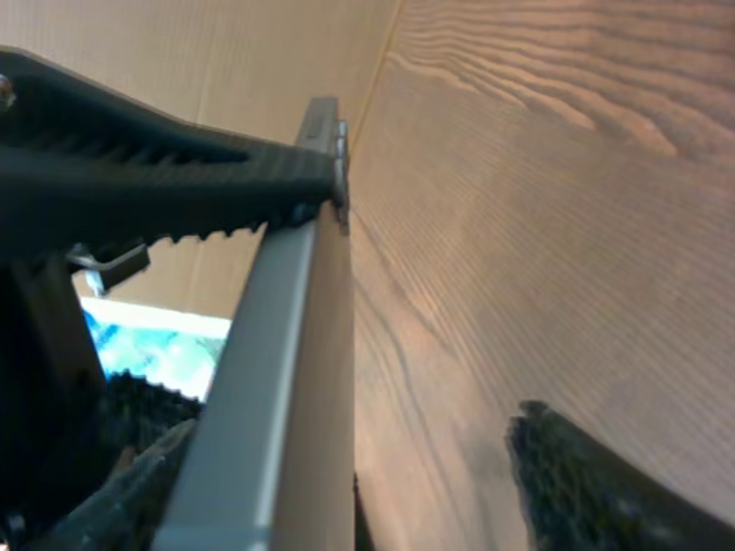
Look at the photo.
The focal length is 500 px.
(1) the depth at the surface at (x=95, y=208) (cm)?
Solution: 6.6 centimeters
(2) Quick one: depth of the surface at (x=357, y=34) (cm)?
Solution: 65.1 centimeters
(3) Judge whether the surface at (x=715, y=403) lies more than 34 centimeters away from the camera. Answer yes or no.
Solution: No
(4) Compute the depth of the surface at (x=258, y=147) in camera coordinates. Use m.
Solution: 0.089 meters
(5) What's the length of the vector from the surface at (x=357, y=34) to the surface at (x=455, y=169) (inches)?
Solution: 12.9 inches
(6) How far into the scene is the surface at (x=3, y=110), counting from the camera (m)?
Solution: 0.087 meters
